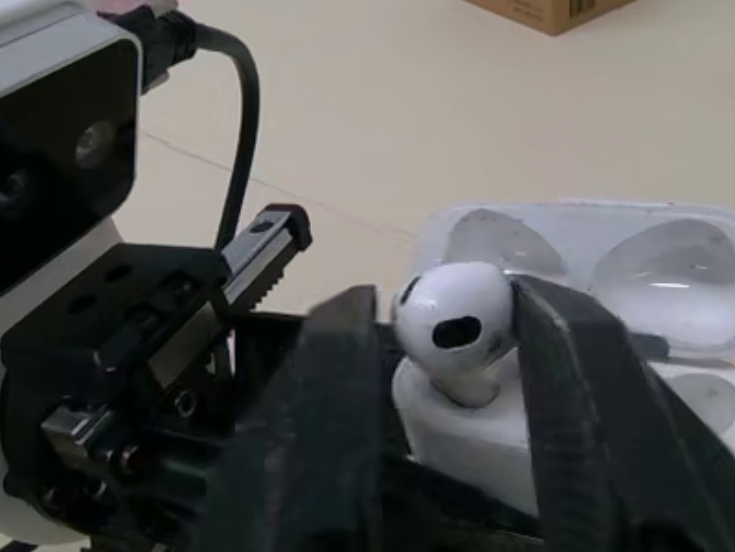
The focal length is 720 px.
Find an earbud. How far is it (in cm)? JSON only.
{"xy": [452, 313], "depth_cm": 9.2}
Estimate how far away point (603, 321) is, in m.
0.08
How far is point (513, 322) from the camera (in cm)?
9.3
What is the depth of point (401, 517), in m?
0.11
